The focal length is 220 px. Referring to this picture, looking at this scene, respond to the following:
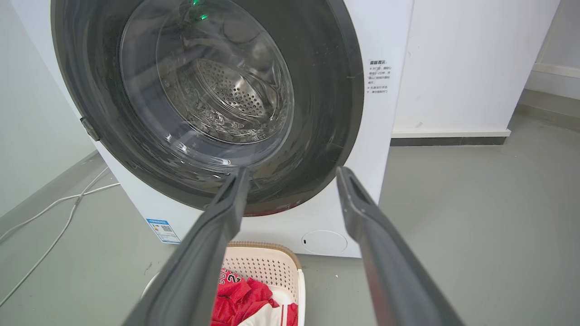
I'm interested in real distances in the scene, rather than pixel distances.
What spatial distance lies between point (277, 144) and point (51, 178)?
131.3 cm

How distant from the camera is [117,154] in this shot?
44.3 centimetres

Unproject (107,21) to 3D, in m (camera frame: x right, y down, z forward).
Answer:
(-0.265, -0.205, 0.317)

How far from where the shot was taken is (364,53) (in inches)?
11.95

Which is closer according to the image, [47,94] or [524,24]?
[524,24]

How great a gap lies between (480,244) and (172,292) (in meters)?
0.793

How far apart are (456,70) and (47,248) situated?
1630 millimetres

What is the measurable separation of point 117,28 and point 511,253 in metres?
0.979

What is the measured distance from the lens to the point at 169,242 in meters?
0.693

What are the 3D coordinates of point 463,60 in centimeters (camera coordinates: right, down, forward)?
(62.4, -35.5, 77.5)

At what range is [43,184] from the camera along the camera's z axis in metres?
1.021

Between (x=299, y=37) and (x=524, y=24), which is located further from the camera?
(x=524, y=24)

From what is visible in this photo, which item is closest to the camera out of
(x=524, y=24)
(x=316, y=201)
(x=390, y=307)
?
(x=390, y=307)

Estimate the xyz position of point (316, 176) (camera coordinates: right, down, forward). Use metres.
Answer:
(0.048, 0.028, 0.385)

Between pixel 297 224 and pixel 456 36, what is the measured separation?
2.689ft

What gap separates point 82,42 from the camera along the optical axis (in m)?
0.333

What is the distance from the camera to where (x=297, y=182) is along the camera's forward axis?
1.329 ft

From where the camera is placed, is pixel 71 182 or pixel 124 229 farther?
pixel 71 182

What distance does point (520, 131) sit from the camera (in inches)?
39.03

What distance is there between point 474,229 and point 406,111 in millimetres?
506

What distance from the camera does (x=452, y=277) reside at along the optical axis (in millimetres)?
532

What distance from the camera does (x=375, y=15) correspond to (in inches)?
11.00

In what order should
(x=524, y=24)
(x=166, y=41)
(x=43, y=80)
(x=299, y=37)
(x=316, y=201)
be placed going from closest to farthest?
(x=299, y=37) → (x=166, y=41) → (x=316, y=201) → (x=524, y=24) → (x=43, y=80)
